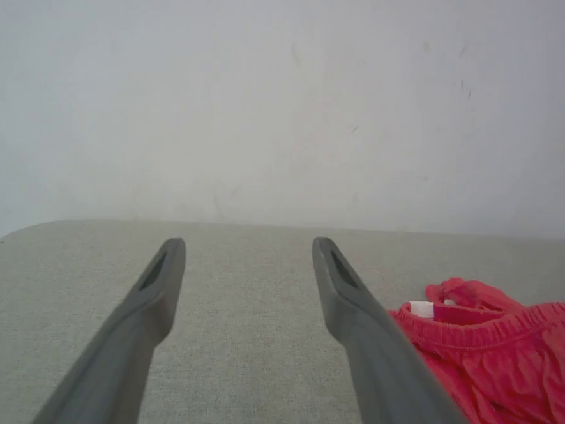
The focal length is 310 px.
From the camera's viewpoint, the closer of the spot at (6, 420) and the spot at (475, 165) is the spot at (6, 420).
In the real scene, the spot at (475, 165) and the spot at (281, 287) are separated by 484mm, point to point.
How much farther the spot at (526, 6) is than the spot at (281, 287) from the camera: 142mm.
The camera is separated from the spot at (471, 203) by 646mm.
The depth offset of the spot at (208, 208) relative to the spot at (320, 4) is 158mm.
The distance separating the spot at (320, 4) and the spot at (6, 420) is roughly 558mm.
The estimated distance from the spot at (526, 6) to the spot at (208, 208) is 610mm.
